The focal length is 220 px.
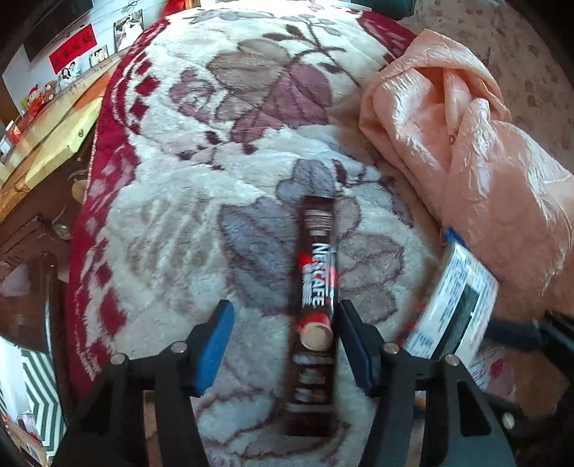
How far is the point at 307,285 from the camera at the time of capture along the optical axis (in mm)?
121

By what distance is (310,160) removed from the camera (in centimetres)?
16.6

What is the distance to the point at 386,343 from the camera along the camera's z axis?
75 mm

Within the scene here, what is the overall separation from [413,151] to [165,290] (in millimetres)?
215

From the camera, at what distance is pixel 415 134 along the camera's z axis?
15.3 cm

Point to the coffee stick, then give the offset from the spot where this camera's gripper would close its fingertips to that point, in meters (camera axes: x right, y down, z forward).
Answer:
(317, 273), offset (0.019, -0.020, -0.009)

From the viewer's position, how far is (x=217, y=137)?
0.638 feet

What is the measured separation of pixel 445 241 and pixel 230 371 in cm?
18.0

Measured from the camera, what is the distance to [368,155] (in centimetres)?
19.8

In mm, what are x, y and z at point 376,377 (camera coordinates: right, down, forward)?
(32, 45, 62)

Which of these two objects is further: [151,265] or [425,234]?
[425,234]

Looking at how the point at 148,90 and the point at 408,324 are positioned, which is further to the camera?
the point at 148,90

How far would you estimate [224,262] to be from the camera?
13.0 centimetres

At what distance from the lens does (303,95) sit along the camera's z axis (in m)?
0.19

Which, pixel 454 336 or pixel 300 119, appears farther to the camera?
pixel 300 119

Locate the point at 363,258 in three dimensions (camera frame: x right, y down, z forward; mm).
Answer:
(53, 7, 140)

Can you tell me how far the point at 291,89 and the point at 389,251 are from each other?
7.29 inches

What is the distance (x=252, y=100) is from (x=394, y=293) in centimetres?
21.7
